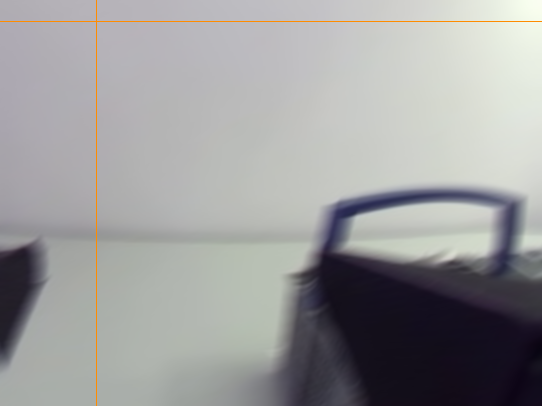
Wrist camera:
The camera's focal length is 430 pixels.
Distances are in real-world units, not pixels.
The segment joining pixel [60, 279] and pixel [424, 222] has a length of 0.76 metres.
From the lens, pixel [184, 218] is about 0.81 metres away.
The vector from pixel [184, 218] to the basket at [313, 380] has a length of 0.53 metres.
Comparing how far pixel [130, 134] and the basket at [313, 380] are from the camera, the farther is pixel [130, 134].
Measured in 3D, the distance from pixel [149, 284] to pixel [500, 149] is 0.86 metres.
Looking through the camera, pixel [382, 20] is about 0.80 metres away.
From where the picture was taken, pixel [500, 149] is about 0.97 metres away.
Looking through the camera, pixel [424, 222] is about 0.96 metres away.
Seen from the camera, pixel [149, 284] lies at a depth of 0.62 metres.
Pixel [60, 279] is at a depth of 0.59 metres.
